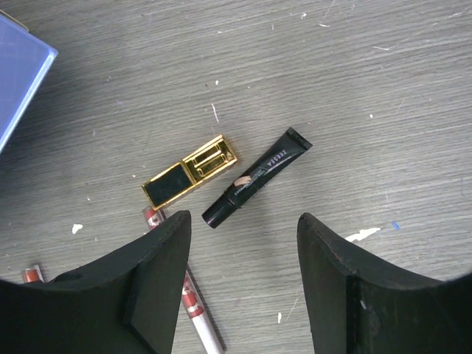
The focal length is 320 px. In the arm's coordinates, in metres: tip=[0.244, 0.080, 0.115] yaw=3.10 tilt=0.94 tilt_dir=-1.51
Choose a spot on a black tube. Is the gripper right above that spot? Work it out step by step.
Black tube: pixel (292, 145)
Where the gripper would land: (261, 210)
Gap right in the picture ~ 0.024 m
Gap up in the picture ~ 0.049 m
Picture right, in the arm's axes = (cos(yaw), sin(yaw)) = (cos(3.10), sin(3.10)) = (-0.999, 0.042)
Picture up, in the arm's axes = (-sin(yaw), cos(yaw)) = (-0.042, -0.999)
Move = gap right * picture right + gap up * picture up = 0.024 * (-0.999, 0.042) + 0.049 * (-0.042, -0.999) = (-0.026, -0.048) m
New position = tip + move = (0.244, 0.080) + (-0.026, -0.048) = (0.218, 0.032) m
Length of the move = sqrt((-0.026)**2 + (-0.048)**2) = 0.055 m
Lined up (within 0.02 m)? 0.055 >= 0.02, so no
